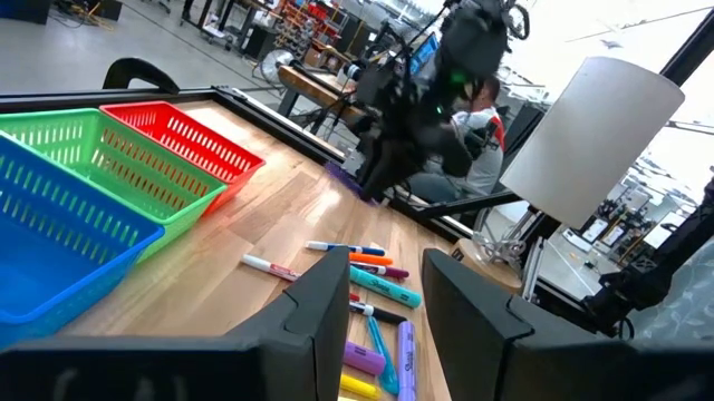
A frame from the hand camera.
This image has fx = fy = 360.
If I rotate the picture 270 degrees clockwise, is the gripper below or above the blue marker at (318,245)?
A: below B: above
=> B
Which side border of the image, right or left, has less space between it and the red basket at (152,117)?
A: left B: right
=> A
